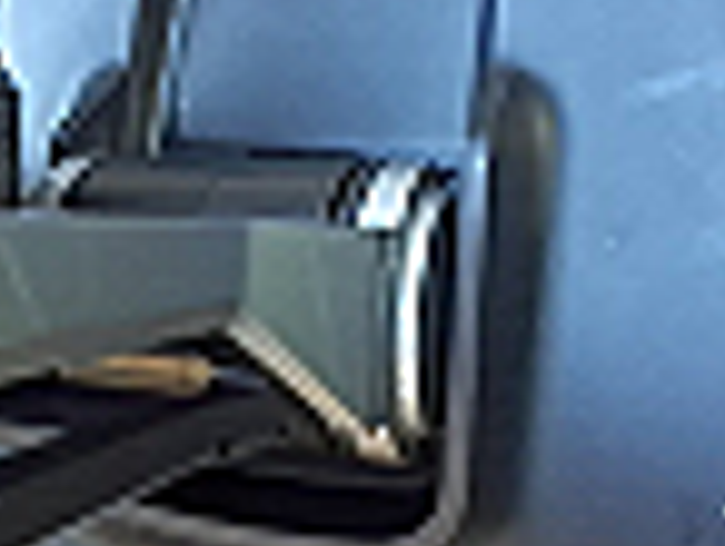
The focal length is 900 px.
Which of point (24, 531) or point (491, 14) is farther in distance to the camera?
point (491, 14)

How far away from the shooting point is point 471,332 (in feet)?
1.186

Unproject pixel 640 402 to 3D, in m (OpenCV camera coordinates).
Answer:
(0.111, 0.052, 0.362)

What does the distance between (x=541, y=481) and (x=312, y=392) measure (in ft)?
0.433

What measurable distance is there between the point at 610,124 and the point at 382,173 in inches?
4.02

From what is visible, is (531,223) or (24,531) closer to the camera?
(24,531)

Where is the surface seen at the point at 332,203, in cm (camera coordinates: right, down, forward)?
(-1.1, -2.6, 33.8)

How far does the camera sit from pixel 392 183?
1.141ft

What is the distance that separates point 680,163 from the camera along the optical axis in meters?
0.370

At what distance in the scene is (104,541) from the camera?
447 millimetres

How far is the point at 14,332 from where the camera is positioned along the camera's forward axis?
0.164 m

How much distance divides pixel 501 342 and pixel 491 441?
41mm

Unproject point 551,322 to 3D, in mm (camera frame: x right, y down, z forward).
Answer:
(78, 21, 372)

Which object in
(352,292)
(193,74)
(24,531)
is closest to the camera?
(24,531)

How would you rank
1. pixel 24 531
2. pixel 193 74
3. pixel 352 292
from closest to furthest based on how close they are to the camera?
pixel 24 531, pixel 352 292, pixel 193 74

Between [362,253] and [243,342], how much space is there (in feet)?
0.240

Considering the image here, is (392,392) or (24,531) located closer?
(24,531)

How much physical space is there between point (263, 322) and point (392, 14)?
254mm

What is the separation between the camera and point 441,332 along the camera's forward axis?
0.357 meters

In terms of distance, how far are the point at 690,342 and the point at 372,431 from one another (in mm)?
134

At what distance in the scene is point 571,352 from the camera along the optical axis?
0.369 meters

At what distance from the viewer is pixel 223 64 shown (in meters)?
0.479

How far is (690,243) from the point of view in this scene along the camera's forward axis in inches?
14.35
